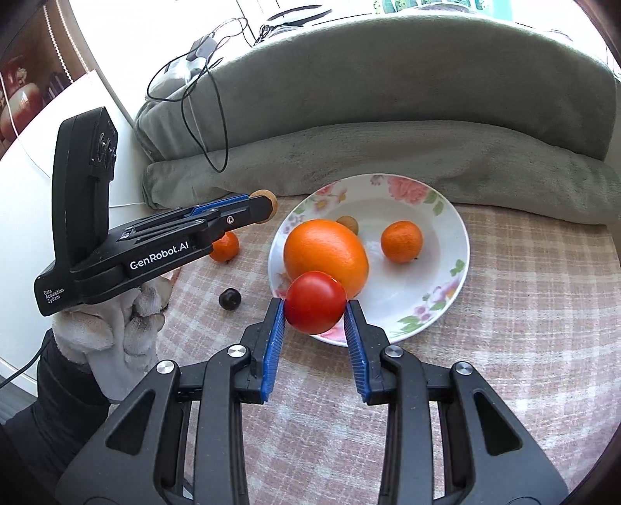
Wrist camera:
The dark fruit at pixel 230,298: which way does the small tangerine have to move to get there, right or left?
left
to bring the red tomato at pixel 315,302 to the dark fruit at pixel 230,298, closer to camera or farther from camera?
farther
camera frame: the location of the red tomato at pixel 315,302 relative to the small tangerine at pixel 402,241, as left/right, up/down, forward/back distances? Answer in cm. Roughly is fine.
7 centimeters to the left; 3 centimeters down; 8 centimeters back
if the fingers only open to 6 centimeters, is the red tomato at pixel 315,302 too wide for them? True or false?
false
